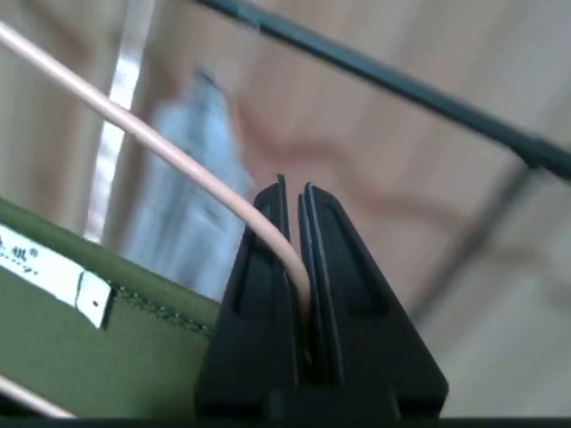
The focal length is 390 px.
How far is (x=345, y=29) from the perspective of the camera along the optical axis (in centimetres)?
62.1

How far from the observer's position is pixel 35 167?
2.418 ft

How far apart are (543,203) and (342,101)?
43.7cm

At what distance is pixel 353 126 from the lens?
2.288ft

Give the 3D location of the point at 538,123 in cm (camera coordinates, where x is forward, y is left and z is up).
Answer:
(67.4, -42.9, 15.5)

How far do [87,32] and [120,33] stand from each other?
5.2cm

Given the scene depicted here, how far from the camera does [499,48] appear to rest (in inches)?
24.48

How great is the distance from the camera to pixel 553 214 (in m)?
0.767

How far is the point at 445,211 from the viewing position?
0.767 metres

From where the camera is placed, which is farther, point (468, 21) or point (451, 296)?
point (451, 296)

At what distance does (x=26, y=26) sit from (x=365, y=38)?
1.853 feet

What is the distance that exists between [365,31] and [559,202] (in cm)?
49.2

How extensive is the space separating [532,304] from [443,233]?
294 millimetres

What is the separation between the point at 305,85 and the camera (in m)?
0.654

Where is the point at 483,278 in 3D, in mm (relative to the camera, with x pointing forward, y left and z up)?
(852, -425, -140)

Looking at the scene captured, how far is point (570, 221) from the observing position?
772 mm

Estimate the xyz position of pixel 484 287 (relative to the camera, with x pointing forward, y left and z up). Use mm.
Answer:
(863, -434, -160)

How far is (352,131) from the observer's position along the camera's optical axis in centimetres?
70.2

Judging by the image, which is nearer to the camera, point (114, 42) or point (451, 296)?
point (114, 42)

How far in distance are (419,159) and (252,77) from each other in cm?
32.7
